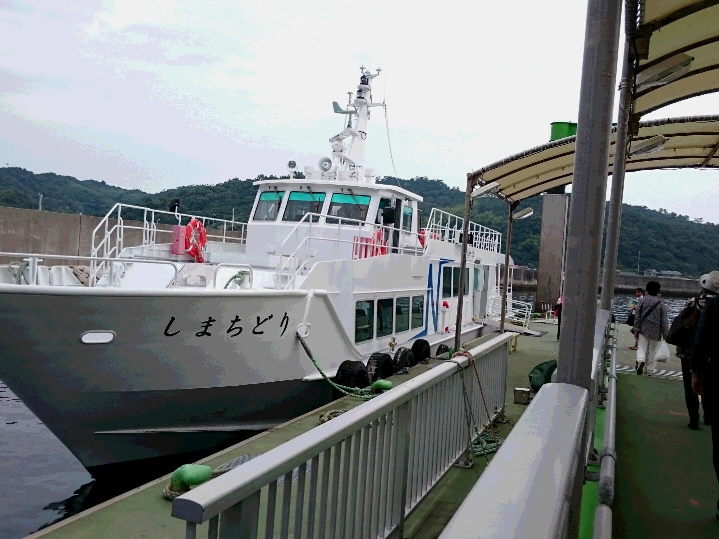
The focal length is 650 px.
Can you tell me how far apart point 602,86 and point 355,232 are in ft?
26.7

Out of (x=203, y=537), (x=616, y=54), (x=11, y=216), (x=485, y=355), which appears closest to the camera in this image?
(x=616, y=54)

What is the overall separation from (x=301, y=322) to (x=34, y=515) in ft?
12.1

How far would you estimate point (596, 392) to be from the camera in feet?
16.0

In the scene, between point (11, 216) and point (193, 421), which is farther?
point (11, 216)

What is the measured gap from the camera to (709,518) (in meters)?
4.16

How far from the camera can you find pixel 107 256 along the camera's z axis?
977 centimetres

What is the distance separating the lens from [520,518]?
1.25 meters

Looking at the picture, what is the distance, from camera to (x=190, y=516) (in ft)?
5.17

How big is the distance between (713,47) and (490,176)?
4060 mm

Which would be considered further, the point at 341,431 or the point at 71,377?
the point at 71,377

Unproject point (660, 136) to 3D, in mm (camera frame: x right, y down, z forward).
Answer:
(3871, -1713, 8383)

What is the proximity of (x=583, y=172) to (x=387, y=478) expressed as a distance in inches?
75.3

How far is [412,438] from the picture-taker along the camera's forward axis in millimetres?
3806

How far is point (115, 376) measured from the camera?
22.0 feet

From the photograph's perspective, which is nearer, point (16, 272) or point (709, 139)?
point (16, 272)

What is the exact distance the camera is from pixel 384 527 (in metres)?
3.45

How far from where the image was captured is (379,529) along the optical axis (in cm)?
337

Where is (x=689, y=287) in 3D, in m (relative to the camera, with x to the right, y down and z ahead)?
(30.34, 1.63, 59.87)

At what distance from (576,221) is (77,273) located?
26.9 metres

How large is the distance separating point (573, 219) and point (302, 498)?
6.81 feet

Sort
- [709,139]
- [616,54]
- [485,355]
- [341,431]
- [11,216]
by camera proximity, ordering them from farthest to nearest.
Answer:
[11,216] → [709,139] → [485,355] → [616,54] → [341,431]

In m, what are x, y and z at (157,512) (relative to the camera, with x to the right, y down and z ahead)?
(-1.51, 1.82, 4.84)
